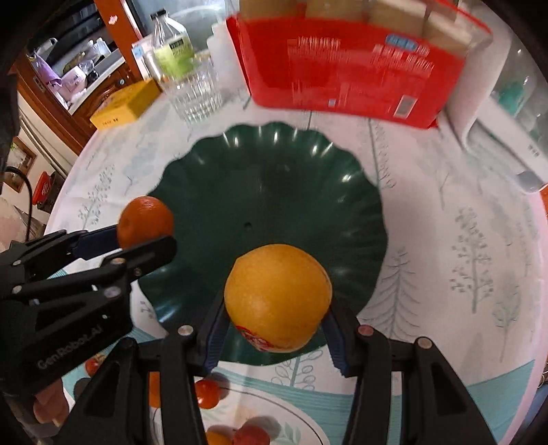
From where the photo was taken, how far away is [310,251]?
0.181 meters

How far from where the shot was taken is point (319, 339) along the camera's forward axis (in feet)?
0.458

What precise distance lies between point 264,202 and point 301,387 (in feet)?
0.587

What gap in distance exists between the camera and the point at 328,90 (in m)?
0.208

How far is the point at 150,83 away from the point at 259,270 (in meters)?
0.484

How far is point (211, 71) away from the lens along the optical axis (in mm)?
221

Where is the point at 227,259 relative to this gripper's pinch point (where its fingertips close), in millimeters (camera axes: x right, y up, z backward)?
(-44, 15, -59)

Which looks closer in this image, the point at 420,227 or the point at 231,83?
the point at 420,227

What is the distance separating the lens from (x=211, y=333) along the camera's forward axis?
0.078m

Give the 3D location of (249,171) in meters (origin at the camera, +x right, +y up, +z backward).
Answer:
(-0.027, 0.069, -0.217)

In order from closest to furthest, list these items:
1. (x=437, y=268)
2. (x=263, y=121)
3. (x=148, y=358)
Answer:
(x=148, y=358)
(x=437, y=268)
(x=263, y=121)

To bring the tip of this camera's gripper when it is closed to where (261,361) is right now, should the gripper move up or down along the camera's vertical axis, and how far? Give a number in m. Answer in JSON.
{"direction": "down", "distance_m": 0.059}

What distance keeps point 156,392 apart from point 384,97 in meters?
0.394

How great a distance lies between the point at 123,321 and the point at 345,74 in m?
0.284

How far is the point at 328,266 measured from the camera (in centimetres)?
17.0

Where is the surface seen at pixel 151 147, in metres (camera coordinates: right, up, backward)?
(-0.196, 0.141, -0.271)

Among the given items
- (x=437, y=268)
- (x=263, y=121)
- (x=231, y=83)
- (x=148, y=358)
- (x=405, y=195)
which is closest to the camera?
(x=148, y=358)

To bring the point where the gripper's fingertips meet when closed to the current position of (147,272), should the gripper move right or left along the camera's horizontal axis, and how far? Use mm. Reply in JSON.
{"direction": "left", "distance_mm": 71}

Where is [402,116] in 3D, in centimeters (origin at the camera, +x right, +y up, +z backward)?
(17.9, 16.7, -21.8)

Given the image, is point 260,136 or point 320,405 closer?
point 320,405

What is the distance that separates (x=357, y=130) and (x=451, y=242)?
0.183m

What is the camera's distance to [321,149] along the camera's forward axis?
0.202 m

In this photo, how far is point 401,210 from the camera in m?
0.193

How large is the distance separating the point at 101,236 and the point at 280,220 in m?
0.155

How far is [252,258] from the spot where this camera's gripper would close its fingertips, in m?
0.043

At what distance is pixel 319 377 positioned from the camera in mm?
150

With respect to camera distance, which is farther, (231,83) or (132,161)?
(231,83)
